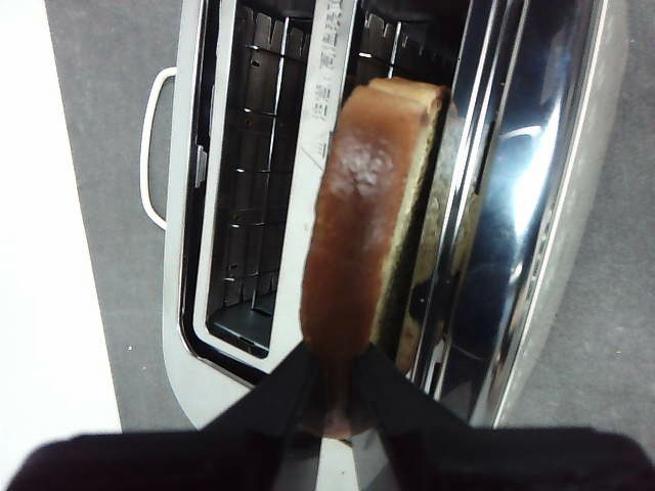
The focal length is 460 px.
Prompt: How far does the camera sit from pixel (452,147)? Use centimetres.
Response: Pixel (452,147) sits about 13.7 cm away.

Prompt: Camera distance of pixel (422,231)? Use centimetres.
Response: Looks like 14.6 cm.

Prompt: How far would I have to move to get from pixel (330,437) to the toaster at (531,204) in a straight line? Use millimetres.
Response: I get 84 mm.

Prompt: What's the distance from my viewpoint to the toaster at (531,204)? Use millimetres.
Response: Roughly 133 mm from the viewpoint.

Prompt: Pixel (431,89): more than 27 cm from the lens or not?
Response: no

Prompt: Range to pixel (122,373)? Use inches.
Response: I'd say 23.0 in.

